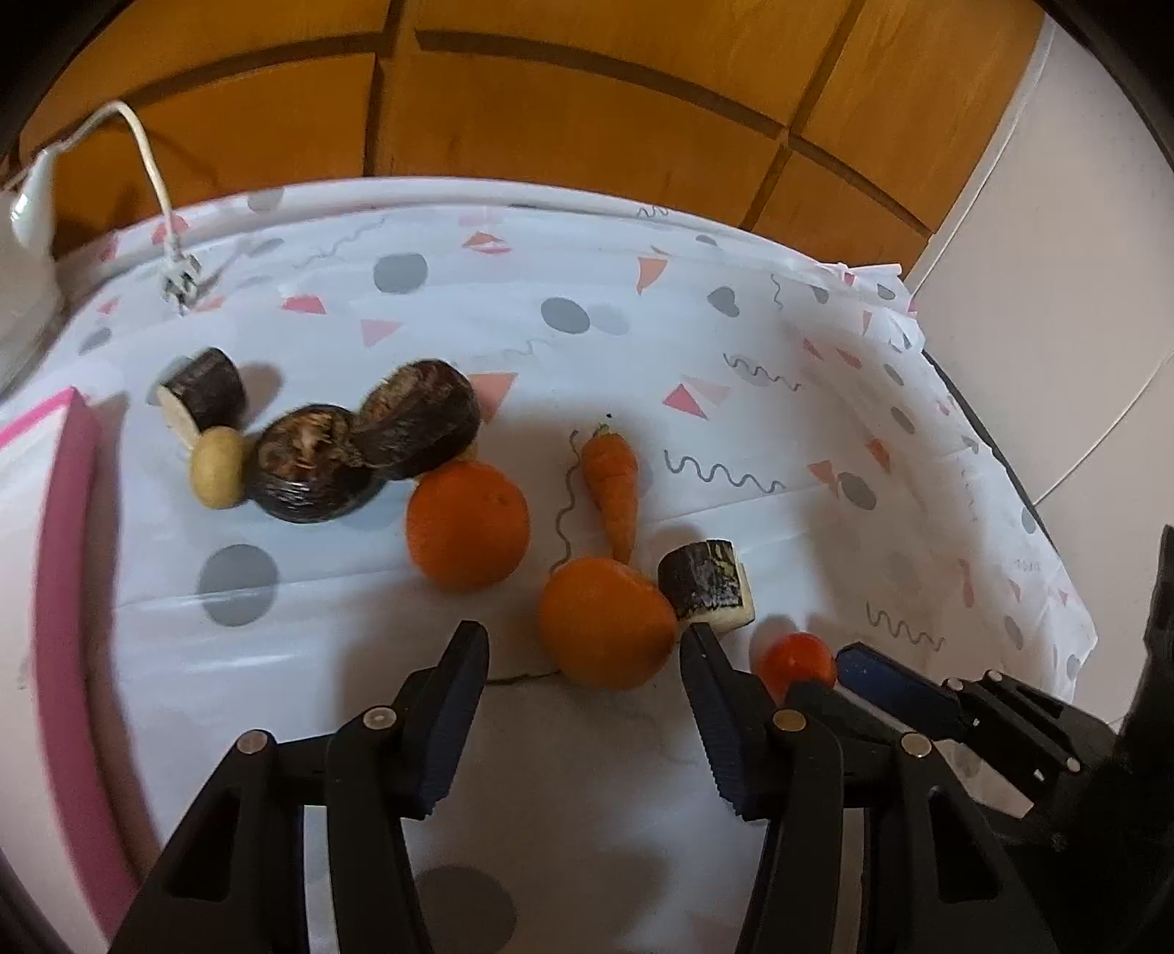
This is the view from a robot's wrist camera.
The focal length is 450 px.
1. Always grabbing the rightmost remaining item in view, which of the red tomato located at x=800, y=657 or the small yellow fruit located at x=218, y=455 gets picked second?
the small yellow fruit
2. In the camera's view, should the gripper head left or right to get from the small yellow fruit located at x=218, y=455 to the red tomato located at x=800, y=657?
right
